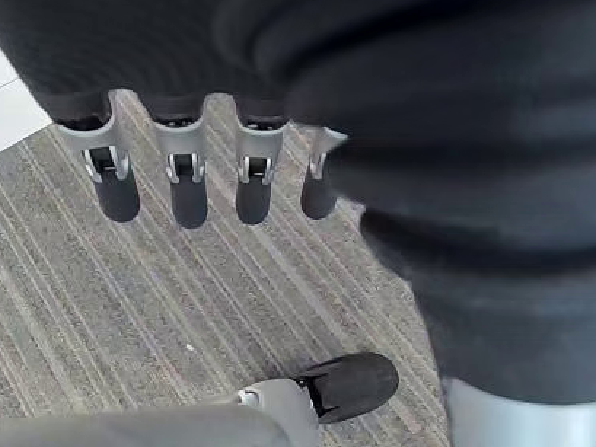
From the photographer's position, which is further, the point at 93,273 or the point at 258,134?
the point at 93,273

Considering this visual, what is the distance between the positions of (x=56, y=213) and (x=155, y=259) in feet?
0.441

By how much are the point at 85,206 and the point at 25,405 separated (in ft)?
0.758

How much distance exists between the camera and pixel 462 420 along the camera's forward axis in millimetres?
90

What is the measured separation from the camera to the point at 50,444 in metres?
0.107

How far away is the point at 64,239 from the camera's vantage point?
20.06 inches

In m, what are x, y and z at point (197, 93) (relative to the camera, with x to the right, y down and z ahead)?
(-0.020, -0.025, 0.087)

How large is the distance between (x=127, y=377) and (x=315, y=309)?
0.224 m

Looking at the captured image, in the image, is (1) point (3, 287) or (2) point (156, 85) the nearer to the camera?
(2) point (156, 85)

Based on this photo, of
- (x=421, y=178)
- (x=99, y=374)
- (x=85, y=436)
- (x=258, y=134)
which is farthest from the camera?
(x=99, y=374)

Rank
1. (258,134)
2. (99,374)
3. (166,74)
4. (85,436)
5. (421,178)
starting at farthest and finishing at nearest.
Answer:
(99,374) → (258,134) → (85,436) → (166,74) → (421,178)

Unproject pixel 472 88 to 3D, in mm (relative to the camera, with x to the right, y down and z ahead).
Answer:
(18, -14, 47)

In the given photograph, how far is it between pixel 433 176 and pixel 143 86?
0.183ft

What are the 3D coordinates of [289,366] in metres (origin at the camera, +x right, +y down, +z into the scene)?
(-0.010, 0.162, 0.493)

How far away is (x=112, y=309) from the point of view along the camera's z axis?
19.23 inches

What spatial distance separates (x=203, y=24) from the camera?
0.207 ft

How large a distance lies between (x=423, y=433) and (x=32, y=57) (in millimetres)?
540

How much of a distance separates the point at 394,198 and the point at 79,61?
6.1 cm

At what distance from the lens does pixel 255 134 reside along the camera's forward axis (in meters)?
0.156

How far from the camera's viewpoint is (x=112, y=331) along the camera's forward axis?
0.480 m

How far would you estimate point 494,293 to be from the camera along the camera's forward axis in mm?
61

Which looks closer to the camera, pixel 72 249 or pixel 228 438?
pixel 228 438

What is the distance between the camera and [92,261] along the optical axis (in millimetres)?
505
